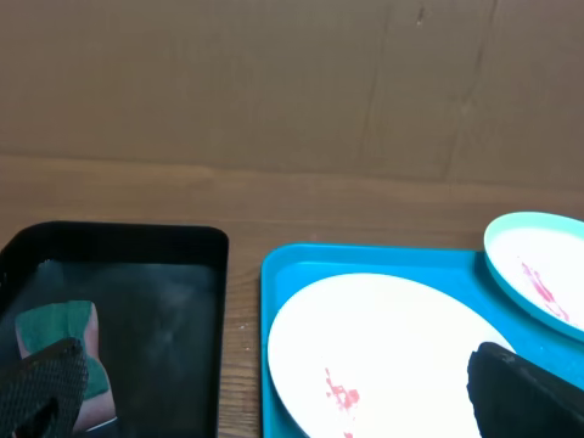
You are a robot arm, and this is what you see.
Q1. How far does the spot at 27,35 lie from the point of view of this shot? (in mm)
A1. 513 mm

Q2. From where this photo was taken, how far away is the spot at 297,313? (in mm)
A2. 315 mm

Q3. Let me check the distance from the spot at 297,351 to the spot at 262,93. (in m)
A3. 0.398 m

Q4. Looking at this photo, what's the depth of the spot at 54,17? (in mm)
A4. 505 mm

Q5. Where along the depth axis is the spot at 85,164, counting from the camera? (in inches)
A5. 22.6 in

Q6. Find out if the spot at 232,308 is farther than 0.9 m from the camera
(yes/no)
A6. no

